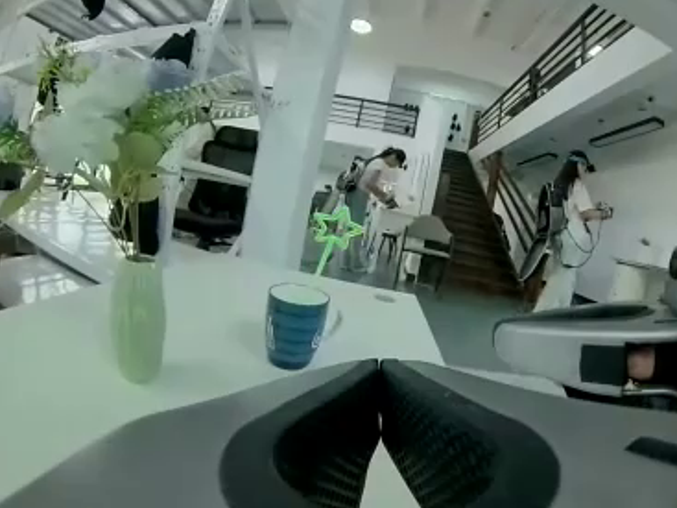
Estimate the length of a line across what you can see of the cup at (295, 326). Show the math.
True size ≈ 7.6 cm
Edges: (267, 323), (324, 329)
Size in pixels = √((324 - 267)² + (329 - 323)²) = 57 px
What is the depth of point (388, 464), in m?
0.231
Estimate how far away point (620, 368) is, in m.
0.101
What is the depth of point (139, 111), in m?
0.169
